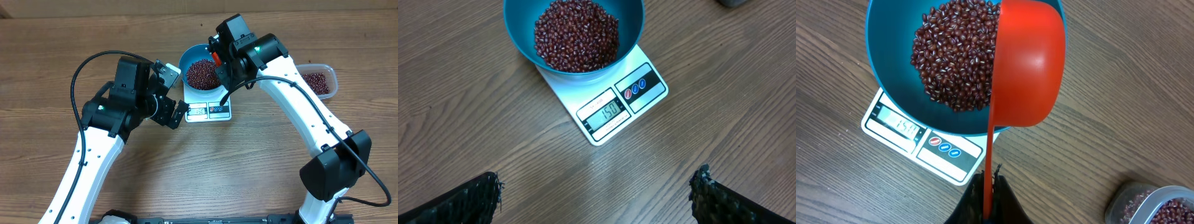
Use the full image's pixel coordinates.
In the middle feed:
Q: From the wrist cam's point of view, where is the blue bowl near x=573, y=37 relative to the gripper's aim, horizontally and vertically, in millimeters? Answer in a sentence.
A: Centering the claw on the blue bowl near x=573, y=37 means moving it 33 mm left and 43 mm up.
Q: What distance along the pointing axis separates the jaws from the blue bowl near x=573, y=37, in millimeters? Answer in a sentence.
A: The approach-axis offset between the TCP and the blue bowl near x=573, y=37 is 223 mm.
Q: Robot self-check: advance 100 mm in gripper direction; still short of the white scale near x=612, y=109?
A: yes
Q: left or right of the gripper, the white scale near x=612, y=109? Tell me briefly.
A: The white scale near x=612, y=109 lies to the gripper's right.
